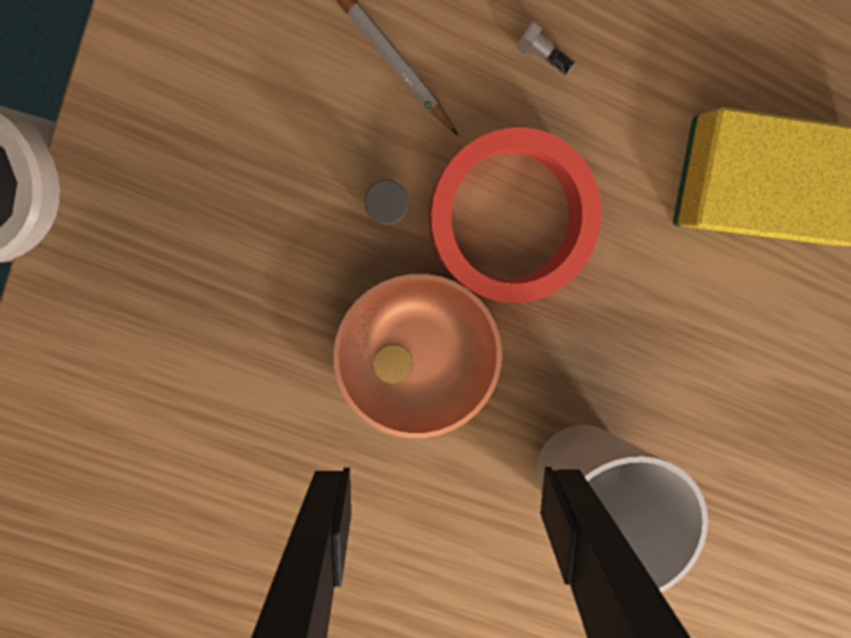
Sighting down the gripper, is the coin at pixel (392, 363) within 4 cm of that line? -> Nope
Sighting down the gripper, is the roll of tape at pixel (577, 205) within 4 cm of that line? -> Nope
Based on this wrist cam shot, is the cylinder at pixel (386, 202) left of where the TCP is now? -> Yep
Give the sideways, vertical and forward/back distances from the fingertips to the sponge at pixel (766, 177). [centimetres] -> Right by 19.7 cm, up by 5.3 cm and forward by 21.3 cm
